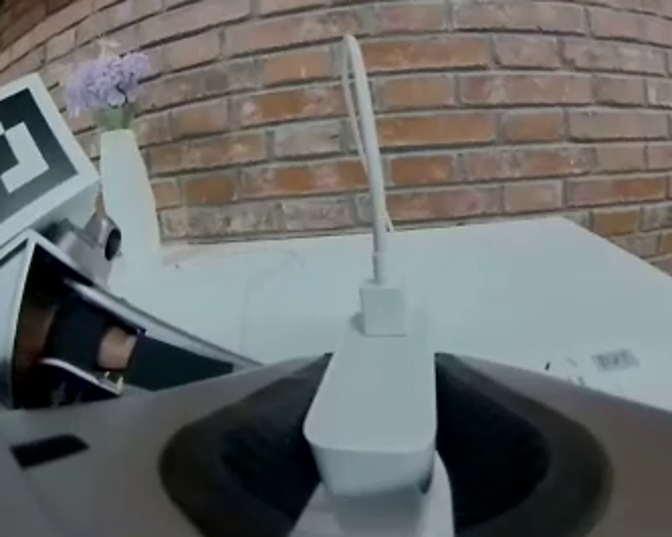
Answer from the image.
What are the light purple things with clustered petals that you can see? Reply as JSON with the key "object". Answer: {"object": "flowers"}
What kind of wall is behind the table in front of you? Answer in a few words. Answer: A red brick wall
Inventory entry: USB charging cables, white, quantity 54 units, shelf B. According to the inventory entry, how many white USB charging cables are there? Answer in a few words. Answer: 54 units
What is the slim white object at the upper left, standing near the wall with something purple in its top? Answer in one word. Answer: Vase
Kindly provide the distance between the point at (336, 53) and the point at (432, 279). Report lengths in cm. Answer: 35.9
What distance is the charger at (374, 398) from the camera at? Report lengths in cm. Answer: 8.9
